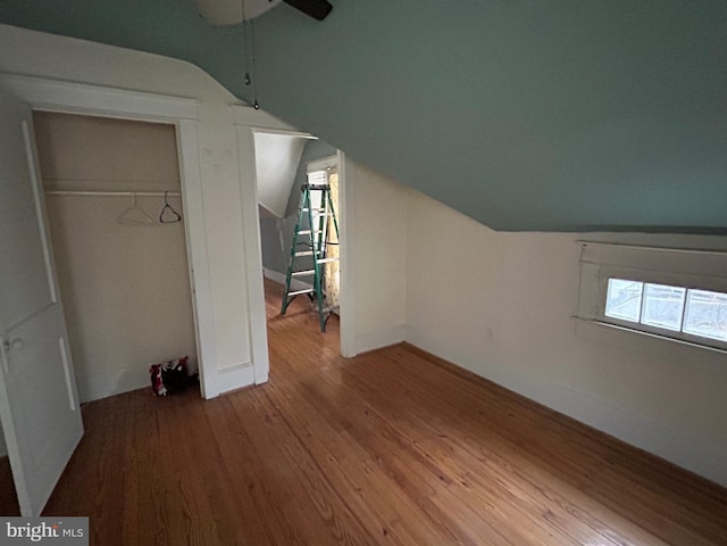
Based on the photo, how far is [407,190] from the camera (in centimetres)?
331

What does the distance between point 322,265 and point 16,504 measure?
3486 mm

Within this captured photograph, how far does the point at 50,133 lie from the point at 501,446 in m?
3.58

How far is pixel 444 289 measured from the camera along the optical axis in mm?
3096

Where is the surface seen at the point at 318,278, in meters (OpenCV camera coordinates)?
(-0.55, 0.06, 4.08)

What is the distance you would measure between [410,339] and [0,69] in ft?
11.4

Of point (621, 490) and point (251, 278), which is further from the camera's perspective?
point (251, 278)

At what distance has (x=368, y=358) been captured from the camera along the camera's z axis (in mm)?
3205

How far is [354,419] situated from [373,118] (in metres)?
1.89

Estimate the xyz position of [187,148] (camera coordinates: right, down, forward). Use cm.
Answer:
(-118, -83, 223)

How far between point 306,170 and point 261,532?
169 inches

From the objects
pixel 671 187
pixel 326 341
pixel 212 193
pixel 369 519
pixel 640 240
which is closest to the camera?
pixel 671 187

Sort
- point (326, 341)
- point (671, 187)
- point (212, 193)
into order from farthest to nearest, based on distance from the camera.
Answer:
point (326, 341), point (212, 193), point (671, 187)

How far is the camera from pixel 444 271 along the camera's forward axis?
3.07m

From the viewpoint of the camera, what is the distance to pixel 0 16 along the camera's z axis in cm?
161

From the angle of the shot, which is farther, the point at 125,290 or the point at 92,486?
the point at 125,290

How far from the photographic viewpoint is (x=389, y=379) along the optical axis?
2816 millimetres

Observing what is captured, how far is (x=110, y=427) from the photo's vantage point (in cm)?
221

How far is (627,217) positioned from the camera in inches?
65.2

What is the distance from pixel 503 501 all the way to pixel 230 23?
91.8 inches

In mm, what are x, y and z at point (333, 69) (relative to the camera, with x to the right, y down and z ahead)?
(-137, -924, 1514)

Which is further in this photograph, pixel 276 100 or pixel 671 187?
pixel 276 100

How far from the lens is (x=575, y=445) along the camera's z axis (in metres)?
2.00
